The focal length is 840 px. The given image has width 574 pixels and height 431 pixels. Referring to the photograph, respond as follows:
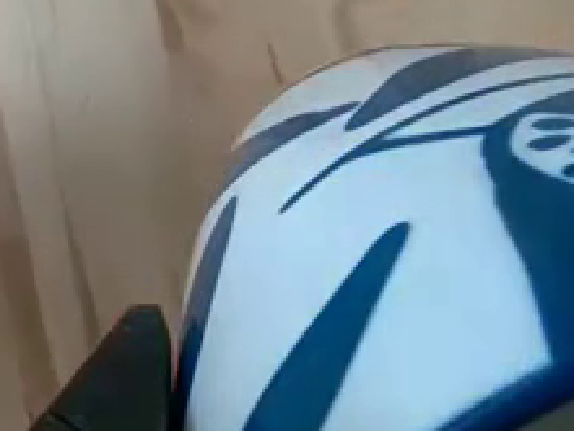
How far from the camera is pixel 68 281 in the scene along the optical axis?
0.204 metres

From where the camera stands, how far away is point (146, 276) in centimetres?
20.9

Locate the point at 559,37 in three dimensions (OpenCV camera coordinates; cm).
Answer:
(7.0, -4.7, 23.8)

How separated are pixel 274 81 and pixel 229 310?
13.9 centimetres

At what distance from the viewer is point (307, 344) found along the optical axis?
7.3cm

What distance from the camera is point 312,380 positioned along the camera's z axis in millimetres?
69

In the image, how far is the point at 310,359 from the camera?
0.072 meters

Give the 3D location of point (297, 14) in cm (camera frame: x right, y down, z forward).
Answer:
(0.2, -5.2, 22.1)

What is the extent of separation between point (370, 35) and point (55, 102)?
0.273ft

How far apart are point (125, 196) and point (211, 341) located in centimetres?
12.8

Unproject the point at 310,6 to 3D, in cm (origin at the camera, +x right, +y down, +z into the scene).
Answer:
(0.5, -5.4, 22.2)

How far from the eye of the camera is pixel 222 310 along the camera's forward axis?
89 millimetres

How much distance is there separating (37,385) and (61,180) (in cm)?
5.1

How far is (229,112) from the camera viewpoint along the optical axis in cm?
21.5

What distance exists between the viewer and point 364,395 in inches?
2.53

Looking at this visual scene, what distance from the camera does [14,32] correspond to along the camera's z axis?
203mm
